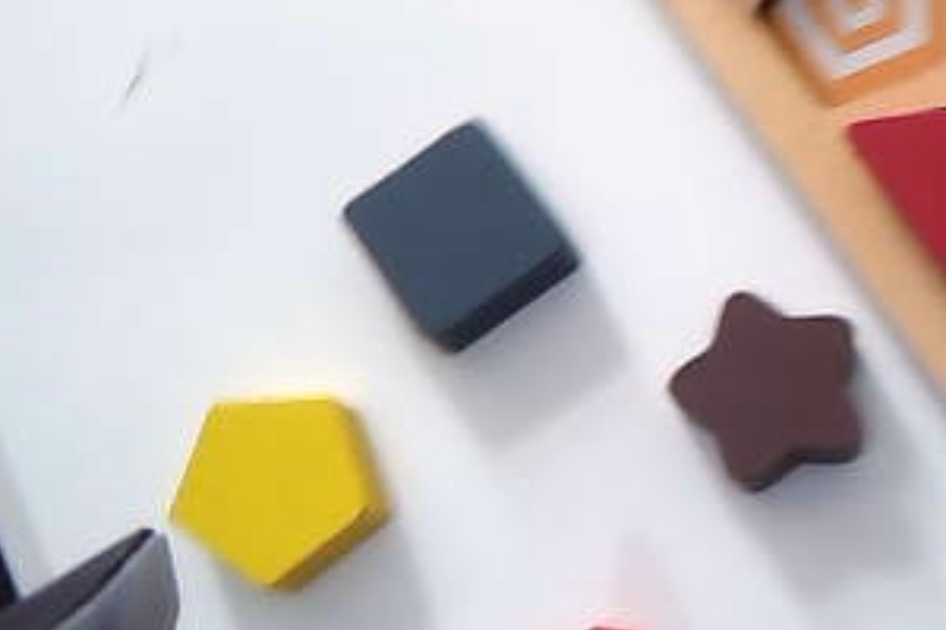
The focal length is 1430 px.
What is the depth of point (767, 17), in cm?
24.8
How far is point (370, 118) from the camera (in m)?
0.26
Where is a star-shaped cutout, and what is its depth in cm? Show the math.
Location: (767, 389)
Opposite edges: (755, 299), (771, 484)
Size in pixels = √((771 − 755)² + (484 − 299)²) = 186 px
True size ≈ 3.0 cm
Depth = focal length × true size / size in pixels = 1430 × 3.0 / 186 = 23.1 cm
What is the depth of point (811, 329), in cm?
23.1
